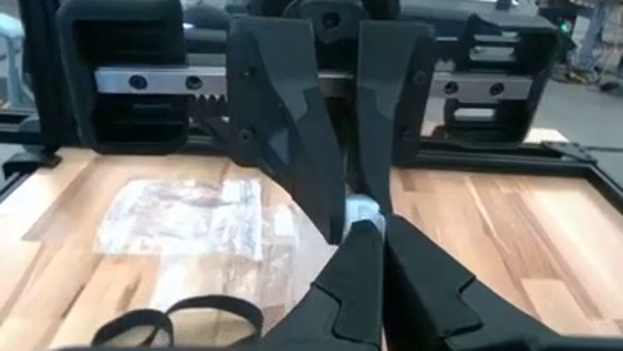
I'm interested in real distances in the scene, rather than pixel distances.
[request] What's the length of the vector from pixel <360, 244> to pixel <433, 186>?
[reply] 0.575 metres.
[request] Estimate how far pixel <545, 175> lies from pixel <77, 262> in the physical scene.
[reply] 0.593 metres.
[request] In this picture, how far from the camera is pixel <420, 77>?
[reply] 0.178 metres.
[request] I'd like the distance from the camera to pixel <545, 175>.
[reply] 0.687 metres.
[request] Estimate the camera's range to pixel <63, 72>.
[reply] 0.630 metres.
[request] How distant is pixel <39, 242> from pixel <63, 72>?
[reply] 0.245 metres.
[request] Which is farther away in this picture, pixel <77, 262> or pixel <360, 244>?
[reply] Pixel <77, 262>.
